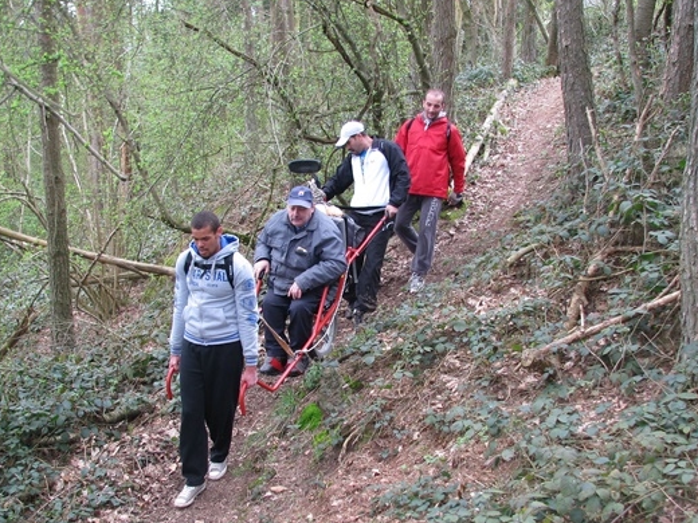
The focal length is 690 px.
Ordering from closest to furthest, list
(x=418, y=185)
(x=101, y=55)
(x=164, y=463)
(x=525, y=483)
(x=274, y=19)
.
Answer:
(x=525, y=483)
(x=164, y=463)
(x=418, y=185)
(x=101, y=55)
(x=274, y=19)

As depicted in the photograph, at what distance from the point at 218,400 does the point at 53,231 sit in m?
3.95

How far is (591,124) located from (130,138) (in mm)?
5839

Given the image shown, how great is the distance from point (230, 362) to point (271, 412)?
137 centimetres

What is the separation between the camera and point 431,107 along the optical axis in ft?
24.7

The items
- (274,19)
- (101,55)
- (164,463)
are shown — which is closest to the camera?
(164,463)

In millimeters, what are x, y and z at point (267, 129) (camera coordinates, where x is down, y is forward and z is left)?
(-1728, 9046, 1065)

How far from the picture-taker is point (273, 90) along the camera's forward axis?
27.3 feet

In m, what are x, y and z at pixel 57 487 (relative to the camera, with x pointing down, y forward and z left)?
(1.93, 5.75, 2.49)

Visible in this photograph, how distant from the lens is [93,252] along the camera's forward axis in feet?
33.1

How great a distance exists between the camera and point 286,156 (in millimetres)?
8781

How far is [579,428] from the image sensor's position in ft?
13.7

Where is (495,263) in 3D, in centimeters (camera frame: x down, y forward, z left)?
(2, 727, -154)

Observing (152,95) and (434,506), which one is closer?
(434,506)

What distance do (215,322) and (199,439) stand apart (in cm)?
98

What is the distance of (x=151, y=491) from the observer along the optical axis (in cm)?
569

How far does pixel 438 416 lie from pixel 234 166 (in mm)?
7446

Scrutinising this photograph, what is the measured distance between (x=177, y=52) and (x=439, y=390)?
640cm

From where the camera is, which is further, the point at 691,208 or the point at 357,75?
the point at 357,75

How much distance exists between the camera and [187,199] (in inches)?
443

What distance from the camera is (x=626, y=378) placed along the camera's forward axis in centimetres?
452

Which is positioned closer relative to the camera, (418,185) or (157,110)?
(418,185)

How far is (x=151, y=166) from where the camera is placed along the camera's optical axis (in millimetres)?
9317
